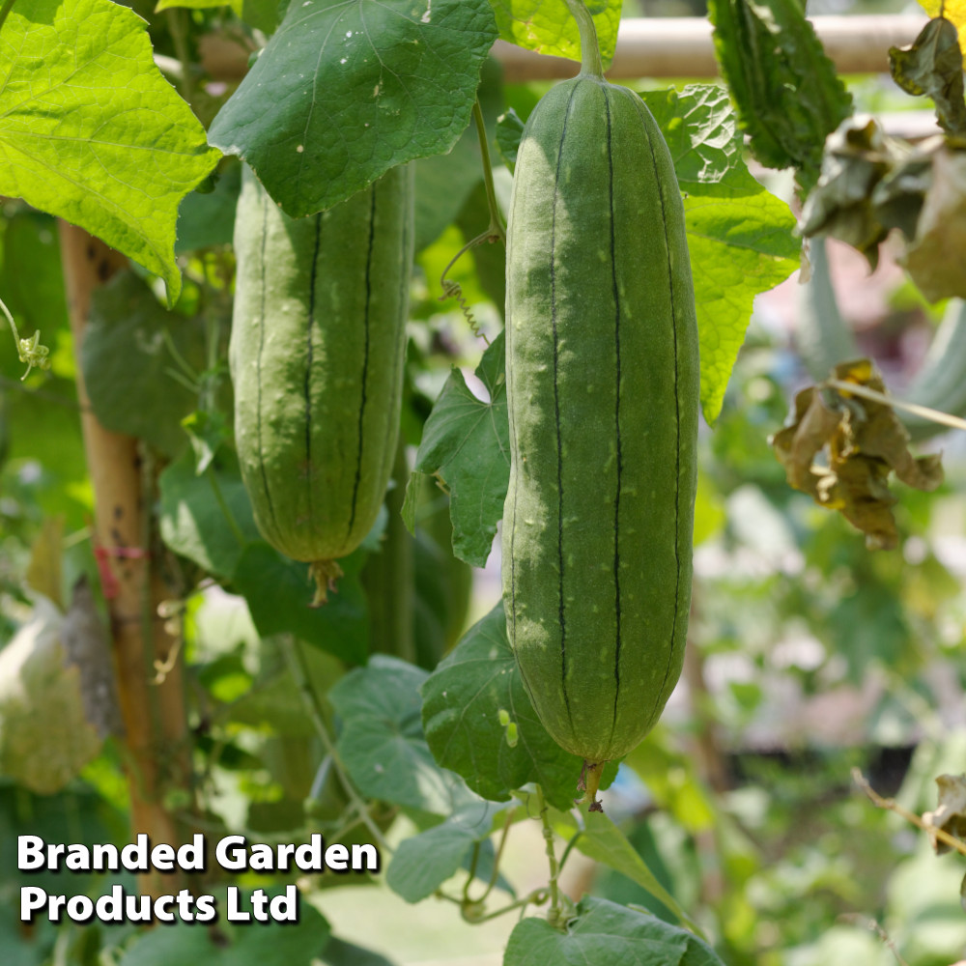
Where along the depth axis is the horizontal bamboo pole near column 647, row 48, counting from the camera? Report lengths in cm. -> 96.6
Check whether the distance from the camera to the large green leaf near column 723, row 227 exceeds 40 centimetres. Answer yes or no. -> Yes.
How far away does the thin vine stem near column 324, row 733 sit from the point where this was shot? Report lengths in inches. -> 32.7
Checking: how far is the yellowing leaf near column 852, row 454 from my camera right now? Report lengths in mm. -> 660
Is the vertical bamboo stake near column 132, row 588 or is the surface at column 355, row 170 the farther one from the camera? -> vertical bamboo stake near column 132, row 588
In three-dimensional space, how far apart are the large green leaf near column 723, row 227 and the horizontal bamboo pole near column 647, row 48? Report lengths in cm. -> 32.3
